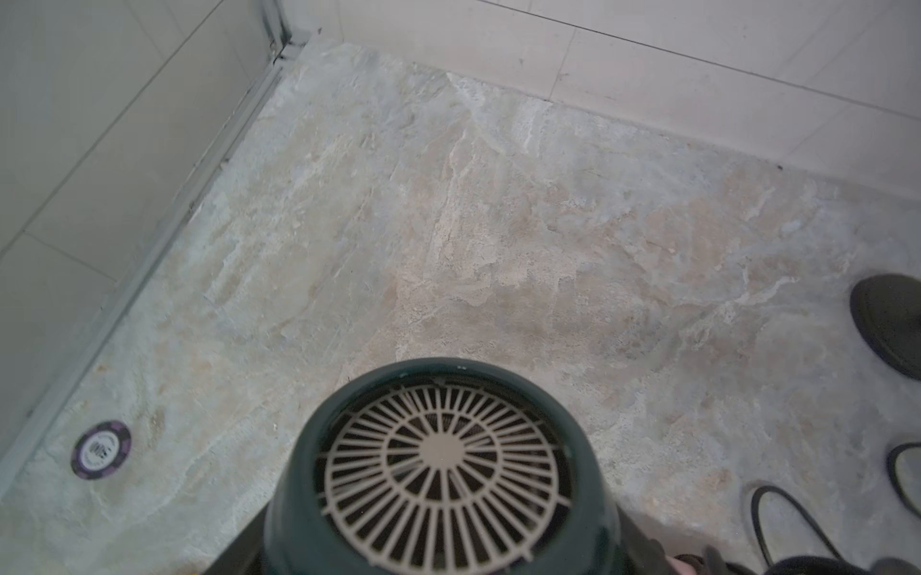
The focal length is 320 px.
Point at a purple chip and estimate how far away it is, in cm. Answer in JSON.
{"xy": [100, 450], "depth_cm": 24.5}
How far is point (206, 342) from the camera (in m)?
0.28
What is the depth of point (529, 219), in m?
0.35
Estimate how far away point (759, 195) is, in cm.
39.2
